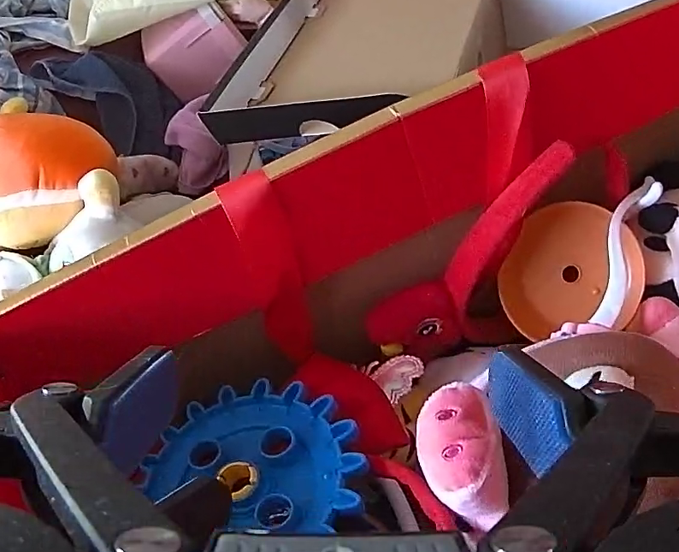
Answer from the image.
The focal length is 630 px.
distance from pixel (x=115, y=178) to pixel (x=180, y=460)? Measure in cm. 33.3
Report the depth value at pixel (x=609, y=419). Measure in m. 0.087
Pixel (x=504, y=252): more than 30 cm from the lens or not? yes
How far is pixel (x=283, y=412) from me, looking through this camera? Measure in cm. 29.5
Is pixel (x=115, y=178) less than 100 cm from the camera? yes
